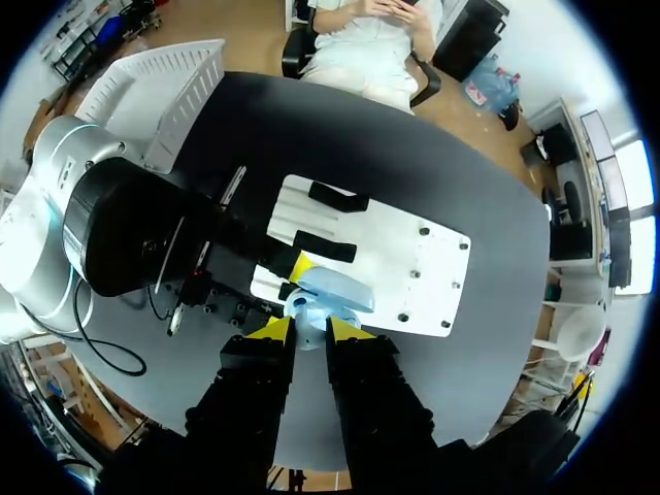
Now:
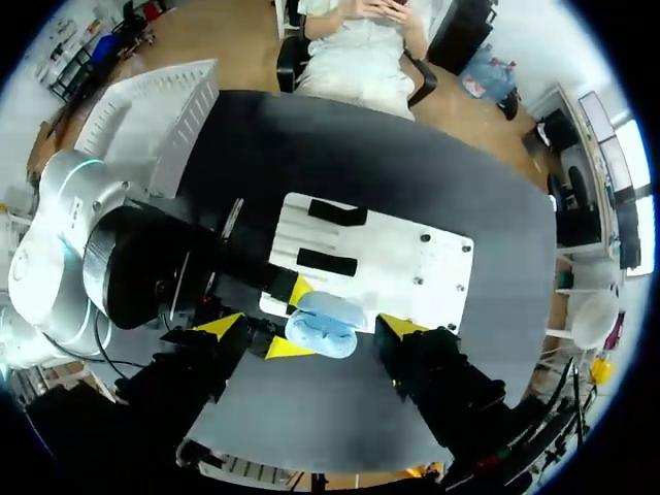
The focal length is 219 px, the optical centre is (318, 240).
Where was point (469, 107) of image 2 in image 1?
[470, 114]
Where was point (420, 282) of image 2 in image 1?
[417, 275]
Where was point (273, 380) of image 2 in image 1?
hidden
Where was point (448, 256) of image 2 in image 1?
[445, 251]
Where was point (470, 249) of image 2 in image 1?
[467, 247]
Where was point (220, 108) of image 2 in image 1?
[223, 89]
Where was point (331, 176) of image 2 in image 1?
[333, 162]
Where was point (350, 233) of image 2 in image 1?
[349, 220]
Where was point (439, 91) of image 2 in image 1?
[442, 94]
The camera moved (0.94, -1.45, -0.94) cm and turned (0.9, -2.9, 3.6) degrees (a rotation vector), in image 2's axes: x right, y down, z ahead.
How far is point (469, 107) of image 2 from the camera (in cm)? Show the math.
In image 1: (470, 114)
Lens distortion: too large to triangulate
Estimated depth ≈ 118.2 cm
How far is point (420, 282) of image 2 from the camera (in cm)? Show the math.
In image 1: (417, 275)
Lens distortion: too large to triangulate
Estimated depth ≈ 27.0 cm
